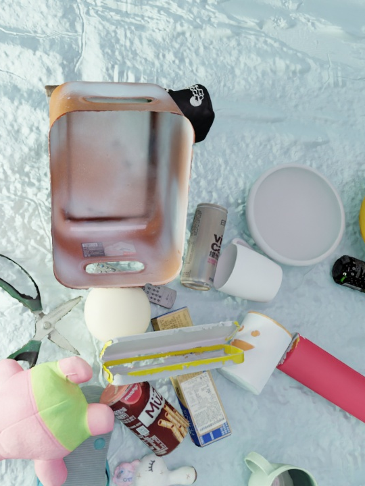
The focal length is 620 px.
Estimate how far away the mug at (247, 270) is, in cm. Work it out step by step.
Endpoints: (217, 261), (281, 282)
Real span ≈ 11.0 cm
Apparent span = √((281 − 217)² + (282 − 261)²) = 67 px
Depth = focal length × real span / apparent span = 620 × 11.0 / 67 = 101.8 cm
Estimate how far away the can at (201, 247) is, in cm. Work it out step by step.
Endpoints: (213, 203), (194, 289)
Real span ≈ 14.2 cm
Apparent span = √((213 − 194)² + (289 − 203)²) = 88 px
Depth = focal length × real span / apparent span = 620 × 14.2 / 88 = 100.0 cm
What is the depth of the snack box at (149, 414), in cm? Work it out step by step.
Endpoints: (107, 385), (173, 450)
Real span ≈ 13.5 cm
Apparent span = √((173 − 107)² + (450 − 385)²) = 93 px
Depth = focal length × real span / apparent span = 620 × 13.5 / 93 = 90.0 cm
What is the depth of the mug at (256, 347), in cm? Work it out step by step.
Endpoints: (273, 319), (237, 384)
Real span ≈ 11.8 cm
Apparent span = √((273 − 237)² + (384 − 319)²) = 74 px
Depth = focal length × real span / apparent span = 620 × 11.8 / 74 = 98.9 cm
